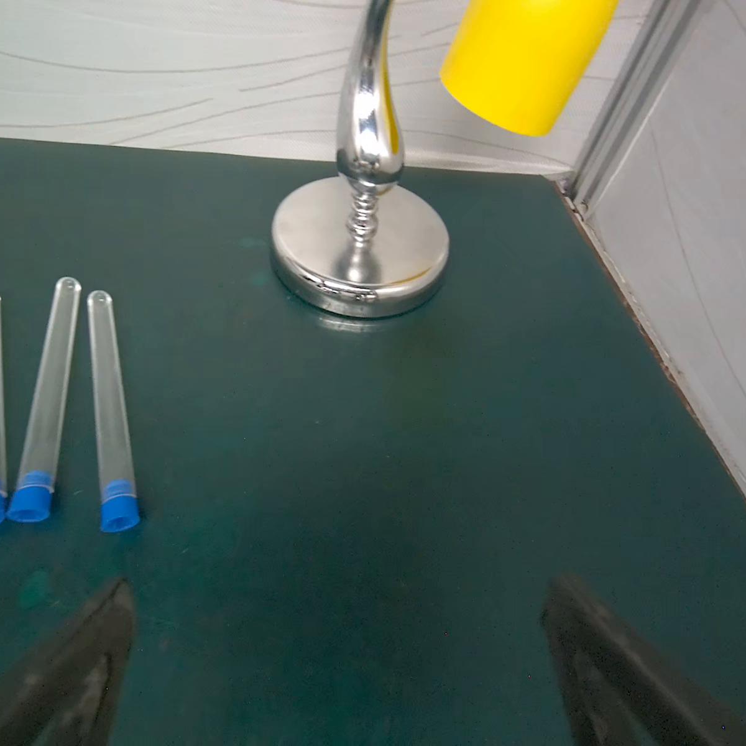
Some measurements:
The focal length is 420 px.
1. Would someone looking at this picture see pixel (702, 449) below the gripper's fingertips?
No.
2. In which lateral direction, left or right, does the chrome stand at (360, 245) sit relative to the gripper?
Confirmed: right.
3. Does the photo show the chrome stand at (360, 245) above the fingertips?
Yes.
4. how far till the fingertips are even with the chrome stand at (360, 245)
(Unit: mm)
Around 272 millimeters to go.
